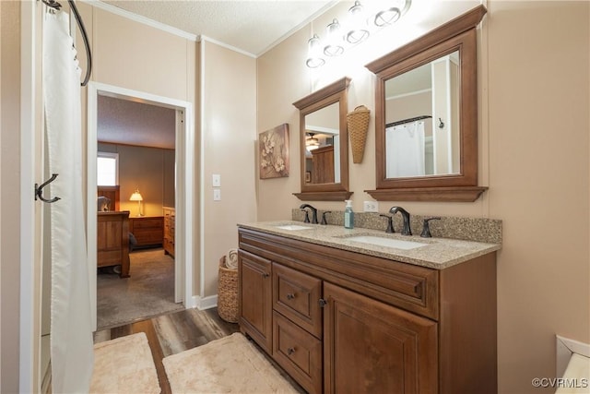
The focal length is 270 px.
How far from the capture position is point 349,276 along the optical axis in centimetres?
119

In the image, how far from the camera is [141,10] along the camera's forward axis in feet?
7.45

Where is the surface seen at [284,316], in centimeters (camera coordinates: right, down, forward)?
(-6, 70, 158)

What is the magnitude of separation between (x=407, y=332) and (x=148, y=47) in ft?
9.53

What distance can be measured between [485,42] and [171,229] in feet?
16.3

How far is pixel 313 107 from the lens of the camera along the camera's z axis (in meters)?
2.24

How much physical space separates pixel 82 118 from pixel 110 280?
2.22 meters

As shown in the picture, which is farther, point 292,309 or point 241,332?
point 241,332

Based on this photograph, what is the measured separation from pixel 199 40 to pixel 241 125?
89cm

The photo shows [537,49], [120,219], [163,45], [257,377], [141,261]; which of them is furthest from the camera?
[141,261]

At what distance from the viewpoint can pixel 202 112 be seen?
2.63 metres

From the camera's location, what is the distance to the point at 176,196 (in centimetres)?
276

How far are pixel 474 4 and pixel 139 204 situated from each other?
678 cm

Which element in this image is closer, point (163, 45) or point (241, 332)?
point (241, 332)

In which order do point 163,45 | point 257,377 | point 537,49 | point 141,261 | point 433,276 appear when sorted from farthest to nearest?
point 141,261, point 163,45, point 257,377, point 537,49, point 433,276

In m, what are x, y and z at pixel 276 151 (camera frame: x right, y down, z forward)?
(-0.19, -0.45, 2.65)

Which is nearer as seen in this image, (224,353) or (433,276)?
(433,276)

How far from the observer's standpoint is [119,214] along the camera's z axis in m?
3.48

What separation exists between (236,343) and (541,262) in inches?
73.2

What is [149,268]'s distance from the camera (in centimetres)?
407

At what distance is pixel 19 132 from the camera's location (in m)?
1.00

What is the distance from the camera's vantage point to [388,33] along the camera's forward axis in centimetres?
171

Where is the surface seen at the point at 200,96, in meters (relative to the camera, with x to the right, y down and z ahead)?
(-0.92, -0.98, 2.63)
